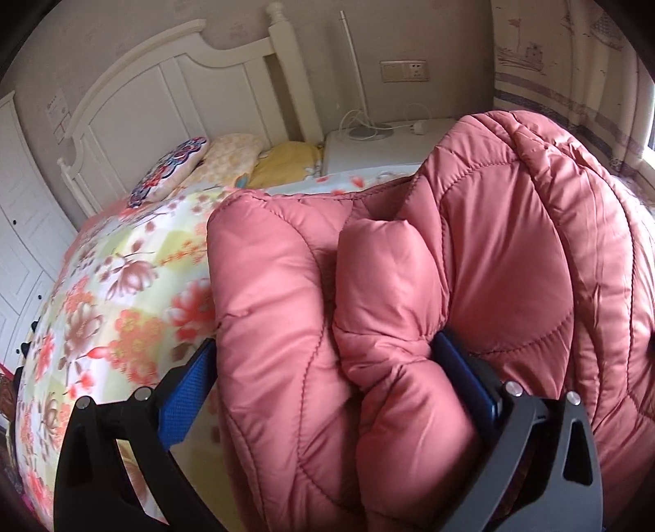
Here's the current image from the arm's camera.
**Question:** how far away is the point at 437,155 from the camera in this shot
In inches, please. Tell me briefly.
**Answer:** Somewhere near 4.6in.

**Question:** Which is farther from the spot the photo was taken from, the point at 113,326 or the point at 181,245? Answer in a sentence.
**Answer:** My answer is the point at 181,245.

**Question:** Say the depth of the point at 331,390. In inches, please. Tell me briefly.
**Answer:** About 3.5in from the camera.

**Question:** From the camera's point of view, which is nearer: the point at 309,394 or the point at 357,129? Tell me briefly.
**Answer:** The point at 309,394, I think.

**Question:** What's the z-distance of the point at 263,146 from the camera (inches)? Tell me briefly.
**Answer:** About 33.1in from the camera.

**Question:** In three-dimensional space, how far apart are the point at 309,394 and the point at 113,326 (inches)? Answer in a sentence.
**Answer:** I get 9.0in.

